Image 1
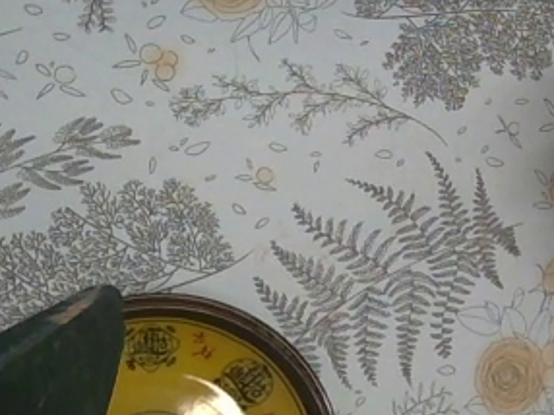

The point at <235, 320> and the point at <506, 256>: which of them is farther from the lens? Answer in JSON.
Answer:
{"value": "point at <506, 256>"}
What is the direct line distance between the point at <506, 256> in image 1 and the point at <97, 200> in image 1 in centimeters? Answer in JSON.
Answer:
{"value_cm": 19.8}
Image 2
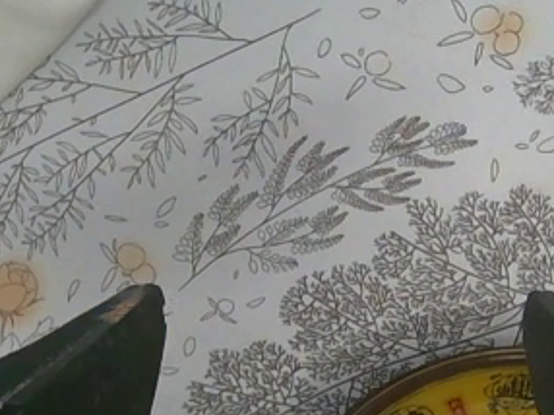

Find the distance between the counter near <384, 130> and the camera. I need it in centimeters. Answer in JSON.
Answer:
{"value_cm": 24.7}
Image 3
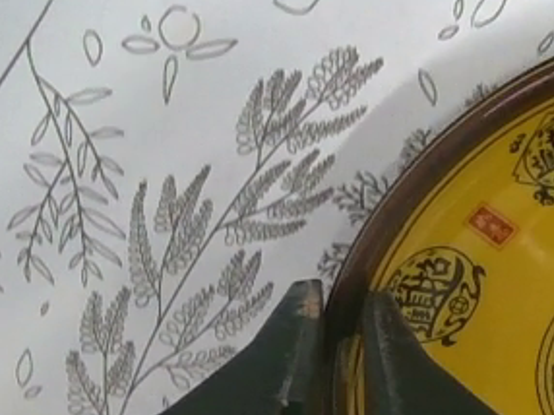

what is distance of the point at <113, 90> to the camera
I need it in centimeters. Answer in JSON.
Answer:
{"value_cm": 15.8}
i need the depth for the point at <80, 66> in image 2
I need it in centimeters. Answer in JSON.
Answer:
{"value_cm": 25.7}
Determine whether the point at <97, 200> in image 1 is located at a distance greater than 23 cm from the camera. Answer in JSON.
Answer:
{"value": true}
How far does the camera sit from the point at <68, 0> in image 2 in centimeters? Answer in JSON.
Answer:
{"value_cm": 24.0}
